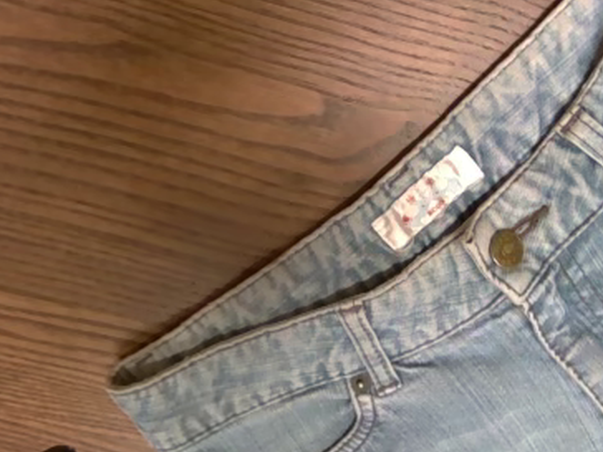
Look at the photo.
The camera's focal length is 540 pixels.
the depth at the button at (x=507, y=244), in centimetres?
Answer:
25.1
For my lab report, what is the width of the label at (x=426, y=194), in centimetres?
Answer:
1.8
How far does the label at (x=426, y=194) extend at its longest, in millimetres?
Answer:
53
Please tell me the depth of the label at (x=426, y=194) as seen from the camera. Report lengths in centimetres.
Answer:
24.1
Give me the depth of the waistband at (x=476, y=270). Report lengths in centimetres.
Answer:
25.5
